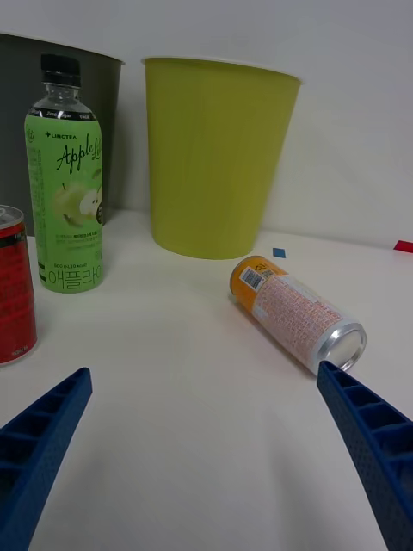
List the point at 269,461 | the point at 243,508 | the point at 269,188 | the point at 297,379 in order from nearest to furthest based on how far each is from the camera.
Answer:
the point at 243,508, the point at 269,461, the point at 297,379, the point at 269,188

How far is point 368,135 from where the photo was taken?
51.9 centimetres

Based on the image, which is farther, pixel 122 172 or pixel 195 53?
pixel 122 172

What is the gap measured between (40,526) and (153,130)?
1.297ft

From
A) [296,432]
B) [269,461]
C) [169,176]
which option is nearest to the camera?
[269,461]

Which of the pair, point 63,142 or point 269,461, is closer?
point 269,461

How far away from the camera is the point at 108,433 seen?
20.5cm

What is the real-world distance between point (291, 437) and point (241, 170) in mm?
301

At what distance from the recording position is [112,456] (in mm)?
192

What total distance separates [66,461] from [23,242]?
0.139 metres

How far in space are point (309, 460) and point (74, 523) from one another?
0.134 metres

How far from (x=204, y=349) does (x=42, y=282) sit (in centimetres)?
18.2

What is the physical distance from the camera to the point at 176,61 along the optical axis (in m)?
0.352

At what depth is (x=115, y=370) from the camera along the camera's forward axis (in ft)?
0.829

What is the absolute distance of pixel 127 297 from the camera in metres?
0.348

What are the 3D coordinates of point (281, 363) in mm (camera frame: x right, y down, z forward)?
(65, 74, 285)

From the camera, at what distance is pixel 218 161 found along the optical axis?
1.299 feet

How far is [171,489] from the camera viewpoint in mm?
179

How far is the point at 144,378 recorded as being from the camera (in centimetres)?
25.0

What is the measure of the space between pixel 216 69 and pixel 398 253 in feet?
1.453

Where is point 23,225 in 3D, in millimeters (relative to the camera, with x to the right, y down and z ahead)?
(-122, -34, 225)

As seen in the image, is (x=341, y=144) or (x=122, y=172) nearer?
(x=341, y=144)

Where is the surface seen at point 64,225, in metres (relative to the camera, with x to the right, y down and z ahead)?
(-0.128, -0.046, 0.306)
